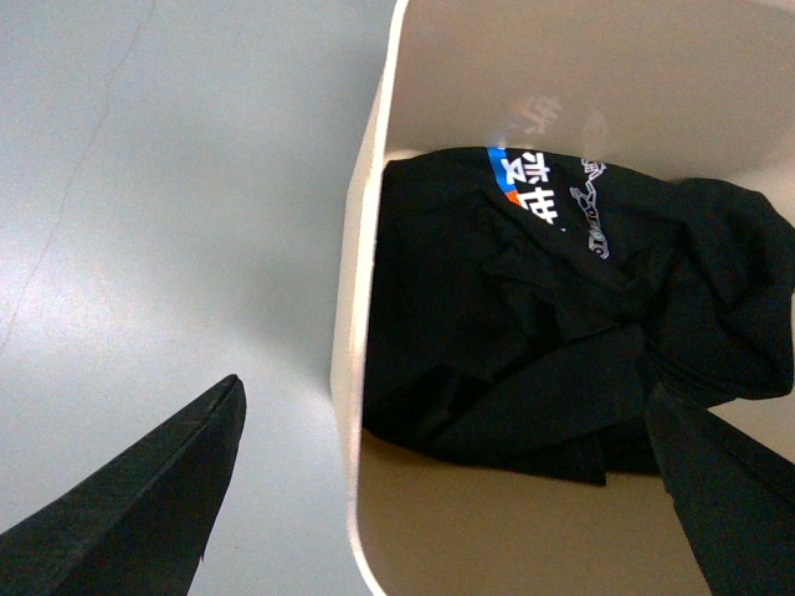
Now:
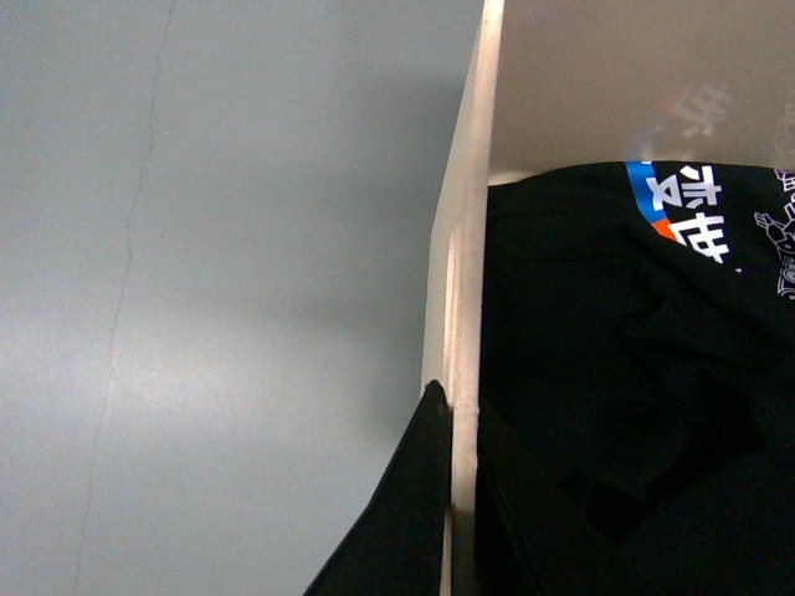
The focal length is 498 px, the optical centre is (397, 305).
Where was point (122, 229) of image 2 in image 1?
[95, 63]
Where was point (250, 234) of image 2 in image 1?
[228, 106]
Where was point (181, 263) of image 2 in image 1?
[153, 115]
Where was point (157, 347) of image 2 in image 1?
[110, 188]
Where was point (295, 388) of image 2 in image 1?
[242, 259]
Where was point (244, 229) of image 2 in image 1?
[223, 99]
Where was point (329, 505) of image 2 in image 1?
[252, 373]
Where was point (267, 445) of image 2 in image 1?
[204, 306]
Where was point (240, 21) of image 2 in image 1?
out of view
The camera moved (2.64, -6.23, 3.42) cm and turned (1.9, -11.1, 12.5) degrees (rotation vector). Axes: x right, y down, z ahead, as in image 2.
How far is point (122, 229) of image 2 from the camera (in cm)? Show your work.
Same point in image 1: (95, 63)
Lens distortion: small
Corrected for the turn = (95, 63) rotated by (-1.9, 11.1, -12.5) degrees = (180, 158)
Parallax in y = 158 - 229 = -71 px
Pixels from centre = 158 - 305 = -147 px
Depth = (focal length · move down - pixels from centre · move ahead) / parallax = (498 · (-6.23) - (-147) · 3.42) / (-71) = (-3102.54 - (-502.74)) / (-71) = -2599.8 / (-71) = 36.6 cm
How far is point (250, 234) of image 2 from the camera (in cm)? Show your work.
Same point in image 1: (228, 106)
Lens distortion: small
Corrected for the turn = (228, 106) rotated by (-1.9, 11.1, -12.5) degrees = (296, 163)
Parallax in y = 163 - 234 = -71 px
Pixels from centre = 163 - 305 = -142 px
Depth = (focal length · move down - pixels from centre · move ahead) / parallax = (498 · (-6.23) - (-142) · 3.42) / (-71) = (-3102.54 - (-485.64)) / (-71) = -2616.9 / (-71) = 36.9 cm
